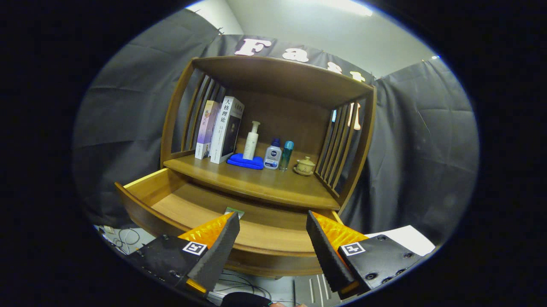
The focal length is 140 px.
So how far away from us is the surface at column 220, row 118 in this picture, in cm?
43.0 cm
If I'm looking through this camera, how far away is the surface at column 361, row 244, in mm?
61 mm
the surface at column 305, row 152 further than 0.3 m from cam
yes
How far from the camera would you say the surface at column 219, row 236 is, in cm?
8.7 cm
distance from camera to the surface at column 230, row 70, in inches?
14.3 in
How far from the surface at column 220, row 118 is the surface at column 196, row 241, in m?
0.443 m
